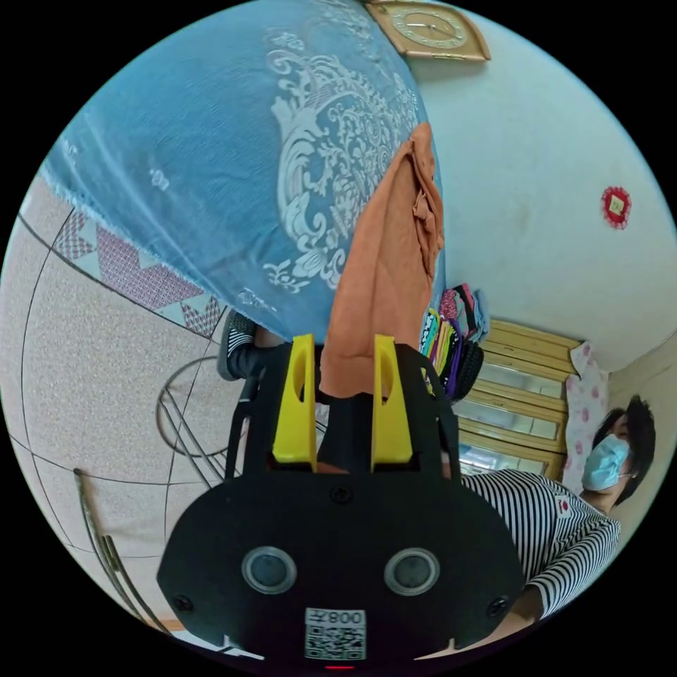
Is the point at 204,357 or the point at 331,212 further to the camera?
the point at 204,357

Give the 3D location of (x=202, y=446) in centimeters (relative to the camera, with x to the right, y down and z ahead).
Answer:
(-59.2, 42.7, 65.8)

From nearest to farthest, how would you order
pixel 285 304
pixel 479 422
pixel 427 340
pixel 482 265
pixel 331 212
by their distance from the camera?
pixel 331 212
pixel 285 304
pixel 427 340
pixel 482 265
pixel 479 422

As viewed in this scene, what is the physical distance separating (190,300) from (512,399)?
233.9 centimetres

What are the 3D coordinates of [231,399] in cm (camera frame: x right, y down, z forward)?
(-46.4, 22.6, 74.6)

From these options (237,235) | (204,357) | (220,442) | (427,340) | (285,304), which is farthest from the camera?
(427,340)

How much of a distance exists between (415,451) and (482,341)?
74.49 inches

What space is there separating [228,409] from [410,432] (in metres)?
0.872

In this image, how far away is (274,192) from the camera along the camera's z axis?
0.420 ft

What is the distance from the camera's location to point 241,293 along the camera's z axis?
0.979 feet

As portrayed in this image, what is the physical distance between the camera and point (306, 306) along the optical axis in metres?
0.269

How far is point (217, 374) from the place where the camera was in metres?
0.663

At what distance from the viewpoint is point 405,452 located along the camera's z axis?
0.063 metres

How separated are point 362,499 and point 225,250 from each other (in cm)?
22.8

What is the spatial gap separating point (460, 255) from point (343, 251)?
4.783 feet

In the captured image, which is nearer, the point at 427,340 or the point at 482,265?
the point at 427,340

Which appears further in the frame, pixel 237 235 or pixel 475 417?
pixel 475 417

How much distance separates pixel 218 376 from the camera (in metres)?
0.670

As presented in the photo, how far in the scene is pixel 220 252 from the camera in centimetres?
17.6

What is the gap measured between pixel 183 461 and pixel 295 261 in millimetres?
910

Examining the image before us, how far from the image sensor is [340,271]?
230 millimetres

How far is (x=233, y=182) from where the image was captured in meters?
0.104

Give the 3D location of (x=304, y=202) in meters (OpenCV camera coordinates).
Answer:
(-0.034, -0.130, 0.151)
